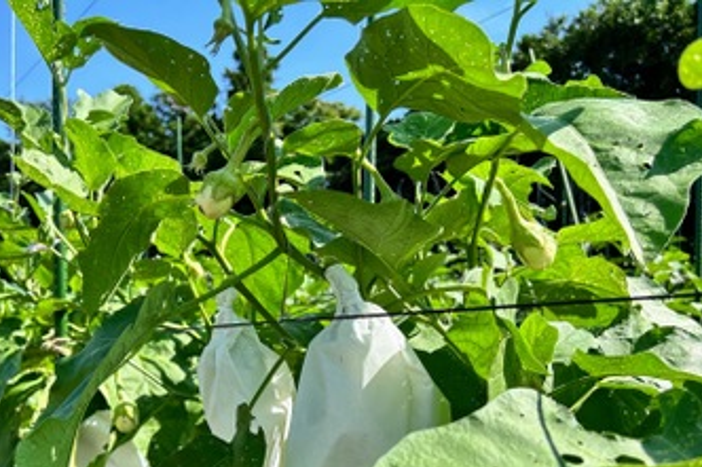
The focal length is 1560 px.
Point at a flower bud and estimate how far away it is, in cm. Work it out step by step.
Position in the image: (527, 235)
Edges: (497, 182), (546, 267)
Apparent size = sqrt((546 - 497)**2 + (267 - 182)**2) = 98 px
Real size ~ 7.9 cm
Depth = focal length * real size / apparent size = 1560 * 7.9 / 98 = 125.8 cm
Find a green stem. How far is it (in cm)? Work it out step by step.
Position in the image: (483, 210)
Edges: (470, 267), (497, 155)
Apparent size = sqrt((497 - 470)**2 + (267 - 155)**2) = 115 px
Real size ~ 9.9 cm
Depth = focal length * real size / apparent size = 1560 * 9.9 / 115 = 134.3 cm
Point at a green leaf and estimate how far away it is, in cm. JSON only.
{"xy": [555, 457], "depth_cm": 95.9}
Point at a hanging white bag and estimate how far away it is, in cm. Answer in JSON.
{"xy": [354, 438], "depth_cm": 119.8}
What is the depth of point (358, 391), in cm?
120.5
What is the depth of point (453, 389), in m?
1.267
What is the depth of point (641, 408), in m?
1.328
